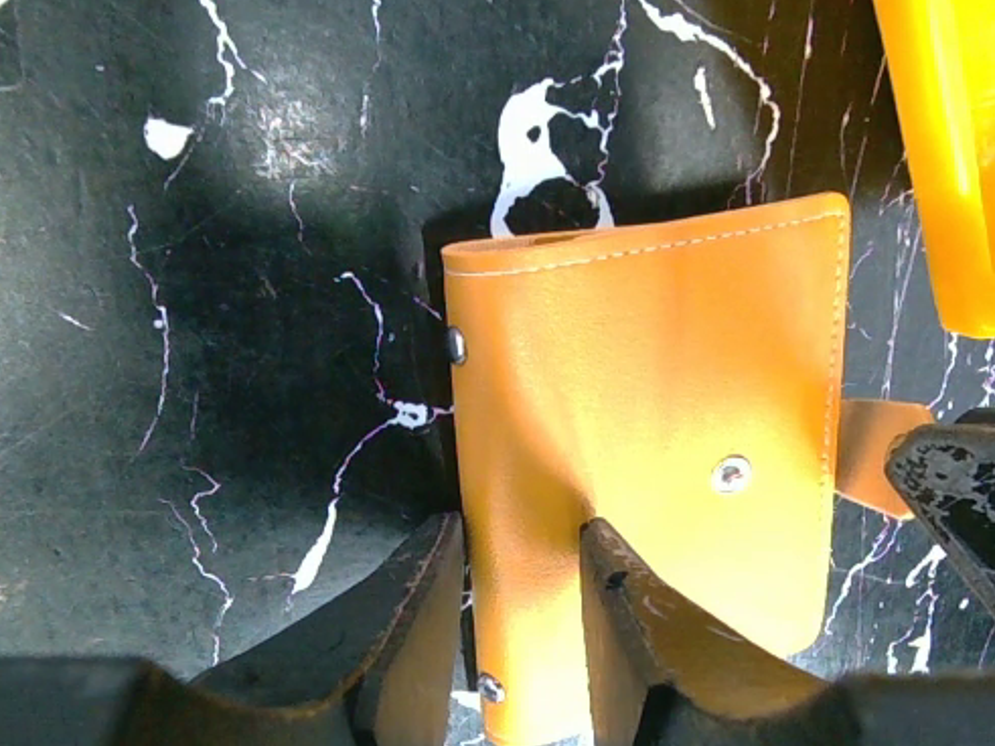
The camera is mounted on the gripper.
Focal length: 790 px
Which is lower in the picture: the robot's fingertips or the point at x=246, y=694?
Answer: The point at x=246, y=694
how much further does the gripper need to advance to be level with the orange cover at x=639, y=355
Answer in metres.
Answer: 0.017 metres
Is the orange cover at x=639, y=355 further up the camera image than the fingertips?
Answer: Yes
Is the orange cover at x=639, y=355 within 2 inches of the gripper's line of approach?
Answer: Yes
